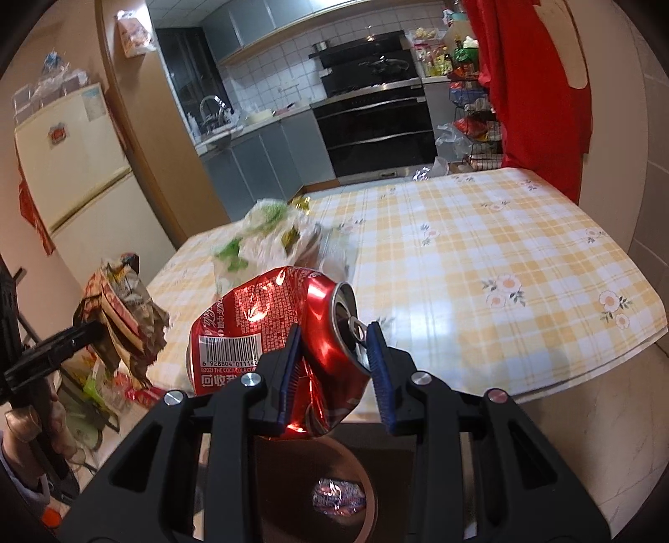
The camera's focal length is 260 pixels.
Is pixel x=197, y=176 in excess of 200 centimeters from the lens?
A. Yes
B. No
B. No
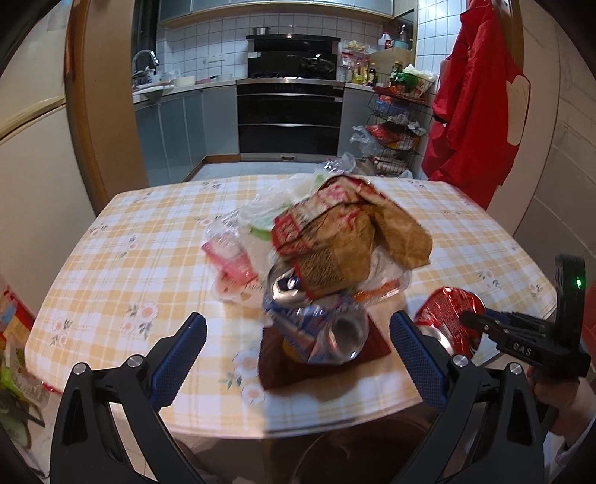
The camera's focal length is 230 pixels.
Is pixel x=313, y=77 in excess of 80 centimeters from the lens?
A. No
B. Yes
B. Yes
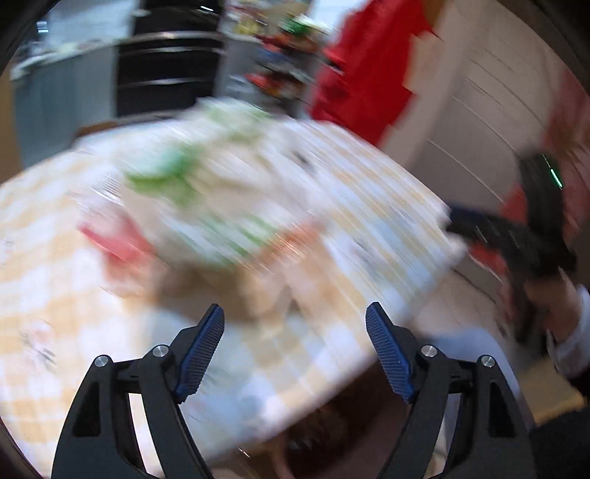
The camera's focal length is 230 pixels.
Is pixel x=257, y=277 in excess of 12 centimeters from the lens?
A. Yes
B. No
A. Yes
